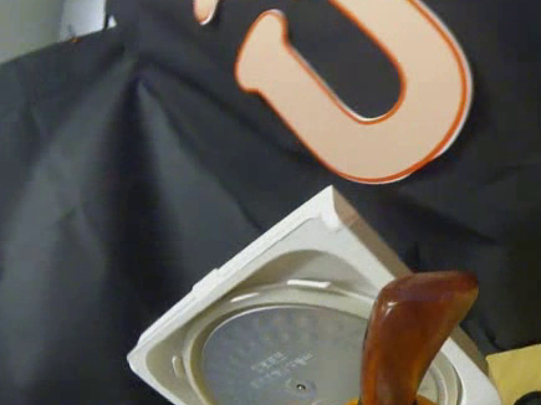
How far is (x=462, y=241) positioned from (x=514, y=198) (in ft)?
0.357

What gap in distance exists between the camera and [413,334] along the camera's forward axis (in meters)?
0.098

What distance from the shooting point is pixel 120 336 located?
2.563ft

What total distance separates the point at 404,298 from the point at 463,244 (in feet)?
1.414

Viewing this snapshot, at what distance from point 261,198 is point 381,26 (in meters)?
0.403

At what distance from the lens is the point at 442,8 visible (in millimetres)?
313

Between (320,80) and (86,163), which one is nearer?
(320,80)

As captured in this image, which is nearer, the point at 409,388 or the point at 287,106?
the point at 409,388

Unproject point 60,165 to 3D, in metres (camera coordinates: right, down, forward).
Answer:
(-0.488, -0.096, 0.815)

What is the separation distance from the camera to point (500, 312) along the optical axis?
1.629 ft

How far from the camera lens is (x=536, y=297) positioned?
44.5 cm

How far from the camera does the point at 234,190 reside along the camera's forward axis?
752 millimetres

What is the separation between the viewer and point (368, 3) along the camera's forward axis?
1.187 feet

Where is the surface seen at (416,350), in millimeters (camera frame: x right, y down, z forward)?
(39, 48, 99)

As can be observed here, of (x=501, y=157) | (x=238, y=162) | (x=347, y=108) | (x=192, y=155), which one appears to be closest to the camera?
(x=501, y=157)

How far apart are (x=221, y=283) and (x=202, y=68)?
496mm

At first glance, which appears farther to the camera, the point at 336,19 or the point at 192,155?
the point at 192,155

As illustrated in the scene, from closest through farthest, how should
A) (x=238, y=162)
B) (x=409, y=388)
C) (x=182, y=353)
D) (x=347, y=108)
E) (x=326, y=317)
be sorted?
(x=409, y=388)
(x=326, y=317)
(x=182, y=353)
(x=347, y=108)
(x=238, y=162)

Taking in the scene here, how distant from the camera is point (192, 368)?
277 millimetres

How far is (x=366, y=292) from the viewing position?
8.35 inches

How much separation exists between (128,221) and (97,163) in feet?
0.536

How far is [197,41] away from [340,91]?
0.933ft

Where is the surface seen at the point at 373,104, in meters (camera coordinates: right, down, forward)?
(0.114, -0.129, 0.435)
